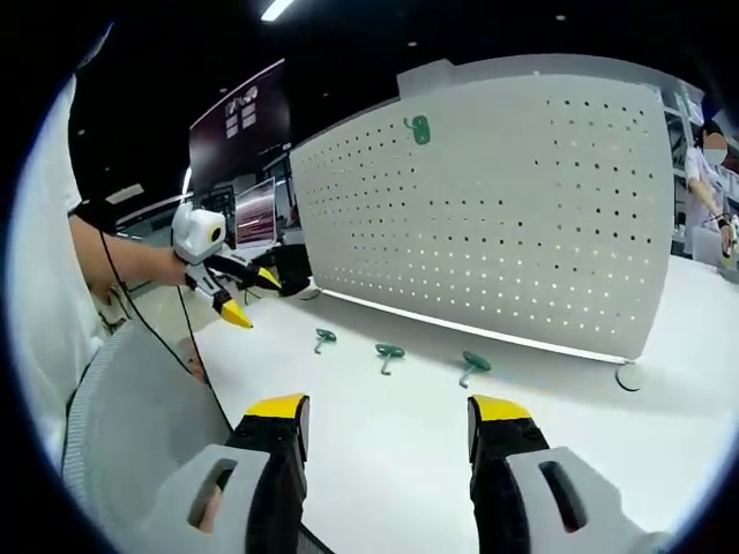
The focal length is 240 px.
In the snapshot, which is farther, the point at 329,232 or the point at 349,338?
the point at 329,232

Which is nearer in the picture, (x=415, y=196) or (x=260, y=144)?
(x=415, y=196)

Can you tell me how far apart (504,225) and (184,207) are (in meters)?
0.438

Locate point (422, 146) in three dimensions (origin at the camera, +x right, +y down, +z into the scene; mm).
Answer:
(55, -197, 307)

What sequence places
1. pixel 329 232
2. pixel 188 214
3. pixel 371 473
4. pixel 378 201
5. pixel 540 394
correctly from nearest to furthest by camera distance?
pixel 371 473 < pixel 540 394 < pixel 188 214 < pixel 378 201 < pixel 329 232

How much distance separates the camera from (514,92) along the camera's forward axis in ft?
0.637

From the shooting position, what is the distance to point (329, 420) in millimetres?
250

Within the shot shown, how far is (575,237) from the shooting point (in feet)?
0.729

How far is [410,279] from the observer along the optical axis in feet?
1.377

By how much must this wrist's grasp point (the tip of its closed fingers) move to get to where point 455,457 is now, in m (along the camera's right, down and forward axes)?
(0.058, 0.111, 0.056)

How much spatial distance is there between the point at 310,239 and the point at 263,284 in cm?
24.3

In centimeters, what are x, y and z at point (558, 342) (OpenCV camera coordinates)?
(25.1, 8.4, 27.9)

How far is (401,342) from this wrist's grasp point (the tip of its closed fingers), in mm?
258

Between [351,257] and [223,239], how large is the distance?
25.9 cm

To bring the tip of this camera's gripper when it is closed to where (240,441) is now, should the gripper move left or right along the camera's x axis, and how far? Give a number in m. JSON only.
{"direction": "left", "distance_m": 0.058}

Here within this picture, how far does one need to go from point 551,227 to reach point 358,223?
0.329 metres

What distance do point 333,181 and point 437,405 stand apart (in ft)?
1.406

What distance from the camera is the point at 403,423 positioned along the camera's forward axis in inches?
9.32

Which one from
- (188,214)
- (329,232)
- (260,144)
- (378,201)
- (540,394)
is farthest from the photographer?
(260,144)

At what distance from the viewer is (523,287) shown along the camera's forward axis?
29.3 centimetres

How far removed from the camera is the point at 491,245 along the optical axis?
0.993 feet

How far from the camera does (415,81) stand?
7.163 feet

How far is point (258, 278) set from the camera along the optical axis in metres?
0.357

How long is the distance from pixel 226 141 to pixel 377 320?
84.2 centimetres

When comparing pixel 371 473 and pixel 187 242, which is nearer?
pixel 371 473

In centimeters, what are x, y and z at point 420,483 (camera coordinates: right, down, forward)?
(3.4, 18.0, 16.5)

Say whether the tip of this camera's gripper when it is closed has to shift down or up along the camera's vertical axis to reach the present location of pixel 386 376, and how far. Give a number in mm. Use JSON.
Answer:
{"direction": "down", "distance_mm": 69}
